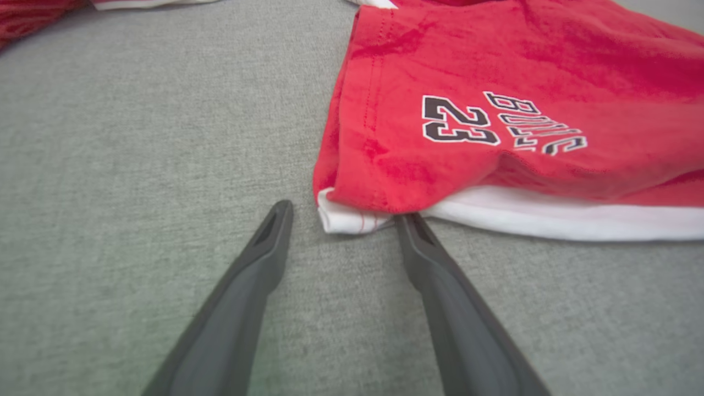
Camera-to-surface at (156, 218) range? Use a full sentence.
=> The range from the camera to the surface at (156, 218) is 97 millimetres.
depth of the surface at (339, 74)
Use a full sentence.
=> By my estimate, the surface at (339, 74) is 140 millimetres from the camera.
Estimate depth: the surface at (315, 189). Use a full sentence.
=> Looking through the camera, the surface at (315, 189) is about 101 millimetres away.
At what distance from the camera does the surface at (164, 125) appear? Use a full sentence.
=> Relative to the camera, the surface at (164, 125) sits at a depth of 119 millimetres.
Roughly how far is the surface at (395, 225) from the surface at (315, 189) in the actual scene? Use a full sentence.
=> The estimated distance from the surface at (315, 189) to the surface at (395, 225) is 33 millimetres.
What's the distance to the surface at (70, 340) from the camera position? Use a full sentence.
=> The camera sees the surface at (70, 340) at a depth of 77 millimetres.
